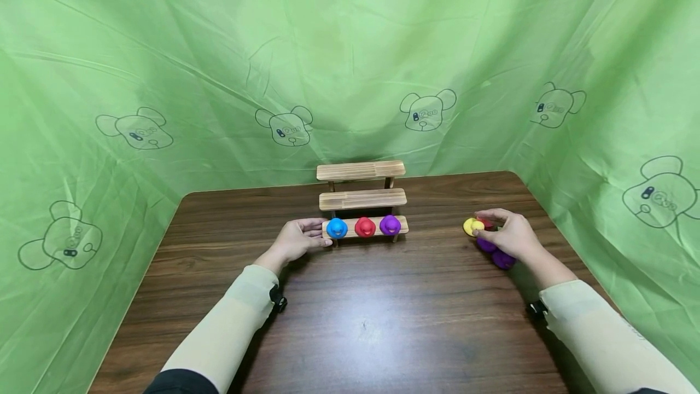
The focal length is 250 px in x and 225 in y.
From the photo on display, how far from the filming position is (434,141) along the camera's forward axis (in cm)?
64.4

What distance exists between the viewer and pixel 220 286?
1.847 ft

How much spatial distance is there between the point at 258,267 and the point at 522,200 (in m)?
0.694

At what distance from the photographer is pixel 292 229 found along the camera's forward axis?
0.536m

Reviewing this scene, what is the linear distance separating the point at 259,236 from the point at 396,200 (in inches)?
13.97

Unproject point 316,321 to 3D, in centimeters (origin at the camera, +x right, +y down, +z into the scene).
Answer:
(-7.0, 27.8, 50.9)

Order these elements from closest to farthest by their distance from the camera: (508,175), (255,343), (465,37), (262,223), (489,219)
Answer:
(465,37)
(255,343)
(489,219)
(262,223)
(508,175)

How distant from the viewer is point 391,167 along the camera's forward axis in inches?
22.61

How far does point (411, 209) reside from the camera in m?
0.690

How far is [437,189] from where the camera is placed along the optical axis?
0.739 meters

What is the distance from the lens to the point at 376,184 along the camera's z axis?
0.765m

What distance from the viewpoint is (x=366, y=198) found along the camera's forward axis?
582 mm

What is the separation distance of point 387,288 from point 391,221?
0.515 ft

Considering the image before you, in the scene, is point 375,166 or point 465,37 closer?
point 465,37

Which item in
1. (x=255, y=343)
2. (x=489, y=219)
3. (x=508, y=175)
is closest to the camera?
(x=255, y=343)

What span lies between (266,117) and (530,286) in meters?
0.685

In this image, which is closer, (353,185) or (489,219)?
(489,219)

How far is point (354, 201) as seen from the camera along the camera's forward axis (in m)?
0.576

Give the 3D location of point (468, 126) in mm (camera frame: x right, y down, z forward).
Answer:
(285, -189, 620)

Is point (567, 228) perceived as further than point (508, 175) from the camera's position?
No

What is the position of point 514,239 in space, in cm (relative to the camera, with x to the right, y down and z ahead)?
(31.8, 9.3, 49.7)

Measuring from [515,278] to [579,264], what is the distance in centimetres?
17.2

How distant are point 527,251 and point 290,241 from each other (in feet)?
1.498
